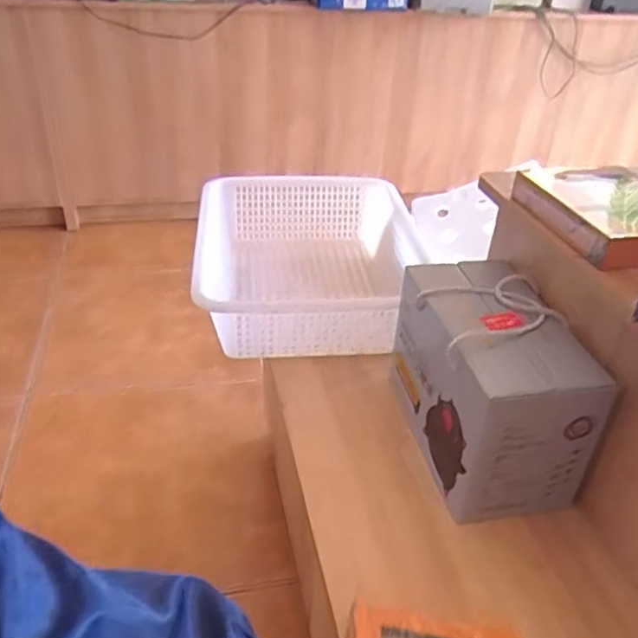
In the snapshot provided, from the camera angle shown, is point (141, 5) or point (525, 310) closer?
point (525, 310)

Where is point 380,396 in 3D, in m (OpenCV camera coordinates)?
(0.091, 0.113, 0.912)

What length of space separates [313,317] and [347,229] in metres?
0.44

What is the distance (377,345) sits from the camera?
0.96 m

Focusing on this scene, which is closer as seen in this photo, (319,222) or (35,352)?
(319,222)

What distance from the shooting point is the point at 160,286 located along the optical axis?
179.2 centimetres

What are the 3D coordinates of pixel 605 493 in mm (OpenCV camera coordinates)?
(329, 200, 713)

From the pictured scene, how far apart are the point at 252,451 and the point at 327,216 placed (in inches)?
20.86

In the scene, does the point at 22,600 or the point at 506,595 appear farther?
the point at 506,595

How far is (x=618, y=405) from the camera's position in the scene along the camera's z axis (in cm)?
67.6

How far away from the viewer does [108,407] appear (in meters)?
1.45

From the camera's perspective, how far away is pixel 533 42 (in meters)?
2.02

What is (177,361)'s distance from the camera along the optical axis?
154.3cm

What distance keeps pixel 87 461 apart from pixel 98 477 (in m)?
0.05

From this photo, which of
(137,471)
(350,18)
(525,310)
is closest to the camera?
(525,310)

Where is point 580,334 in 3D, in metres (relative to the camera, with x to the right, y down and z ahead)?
(0.312, 0.019, 0.737)

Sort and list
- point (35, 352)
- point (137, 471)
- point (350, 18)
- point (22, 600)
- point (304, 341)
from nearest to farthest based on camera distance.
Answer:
1. point (22, 600)
2. point (304, 341)
3. point (137, 471)
4. point (35, 352)
5. point (350, 18)

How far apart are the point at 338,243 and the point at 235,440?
49.1 centimetres

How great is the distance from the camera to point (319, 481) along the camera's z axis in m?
0.79

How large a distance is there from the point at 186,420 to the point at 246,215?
1.631 ft

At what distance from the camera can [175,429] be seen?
4.604ft

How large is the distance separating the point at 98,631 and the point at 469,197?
973mm

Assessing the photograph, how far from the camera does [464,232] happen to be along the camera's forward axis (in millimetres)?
1108
